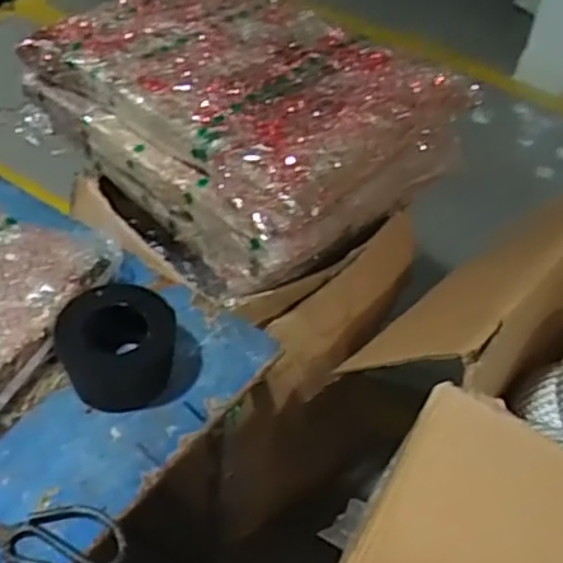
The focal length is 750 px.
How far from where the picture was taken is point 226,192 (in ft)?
2.944

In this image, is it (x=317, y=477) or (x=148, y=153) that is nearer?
(x=148, y=153)

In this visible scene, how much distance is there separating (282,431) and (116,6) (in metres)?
0.754

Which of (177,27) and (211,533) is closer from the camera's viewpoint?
(177,27)

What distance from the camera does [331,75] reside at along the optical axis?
102.5cm

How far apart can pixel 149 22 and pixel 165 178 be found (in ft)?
0.999

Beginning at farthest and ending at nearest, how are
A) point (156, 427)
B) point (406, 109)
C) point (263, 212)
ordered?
point (406, 109) > point (263, 212) > point (156, 427)

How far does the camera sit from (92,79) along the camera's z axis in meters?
1.022

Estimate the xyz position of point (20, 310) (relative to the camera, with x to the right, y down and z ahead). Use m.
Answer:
(-0.269, 0.030, 0.773)

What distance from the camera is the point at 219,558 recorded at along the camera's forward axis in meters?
1.345

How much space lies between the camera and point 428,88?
1.034 metres

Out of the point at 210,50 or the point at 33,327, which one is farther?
the point at 210,50

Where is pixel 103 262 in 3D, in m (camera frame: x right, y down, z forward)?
(-0.199, -0.021, 0.839)

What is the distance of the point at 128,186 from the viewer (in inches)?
41.52

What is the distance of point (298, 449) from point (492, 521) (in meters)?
0.423

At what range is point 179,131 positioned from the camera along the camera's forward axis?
943 mm

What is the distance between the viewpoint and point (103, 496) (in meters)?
0.688

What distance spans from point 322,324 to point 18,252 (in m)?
0.413

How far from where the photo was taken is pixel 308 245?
92.2 centimetres

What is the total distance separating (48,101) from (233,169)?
1.241 feet

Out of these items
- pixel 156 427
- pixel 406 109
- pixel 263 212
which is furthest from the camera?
pixel 406 109

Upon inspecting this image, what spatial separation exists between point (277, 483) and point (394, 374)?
288 mm

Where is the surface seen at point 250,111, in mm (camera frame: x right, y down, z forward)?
(-39, -218, 958)
